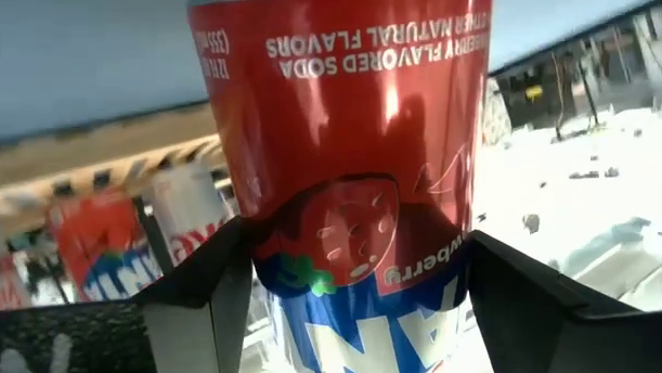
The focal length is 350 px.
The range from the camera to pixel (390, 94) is 6.6 centimetres.
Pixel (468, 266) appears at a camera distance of 10.0 centimetres.
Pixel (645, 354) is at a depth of 5.5 centimetres.
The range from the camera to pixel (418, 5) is 6.1 centimetres.
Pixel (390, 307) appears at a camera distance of 8.4 centimetres.
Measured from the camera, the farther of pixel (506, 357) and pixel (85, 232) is pixel (85, 232).
